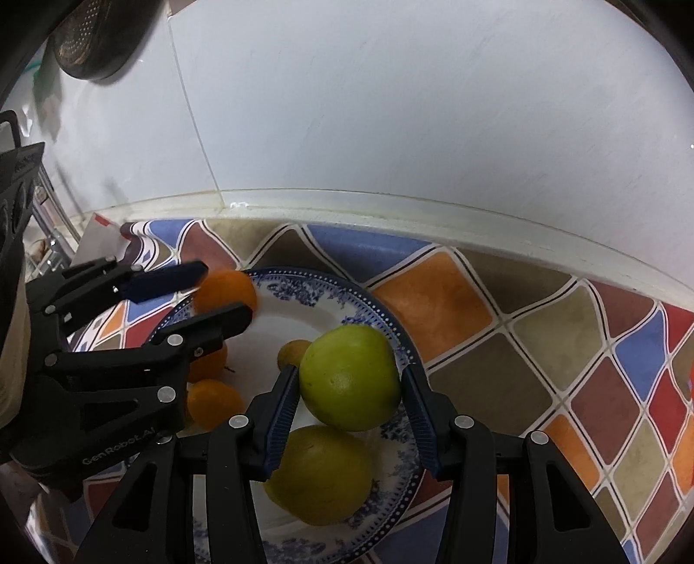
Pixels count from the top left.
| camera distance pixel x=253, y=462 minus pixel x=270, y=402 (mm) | -24 |
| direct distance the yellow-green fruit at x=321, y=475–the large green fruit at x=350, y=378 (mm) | 43 |
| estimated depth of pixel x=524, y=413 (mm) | 131 |
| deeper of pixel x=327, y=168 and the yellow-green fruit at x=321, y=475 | pixel x=327, y=168 |
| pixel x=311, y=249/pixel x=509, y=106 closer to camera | pixel x=509, y=106 |
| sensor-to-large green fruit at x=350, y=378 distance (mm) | 95 |
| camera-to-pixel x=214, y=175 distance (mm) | 204 |
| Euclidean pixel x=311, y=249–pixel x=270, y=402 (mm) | 130 |
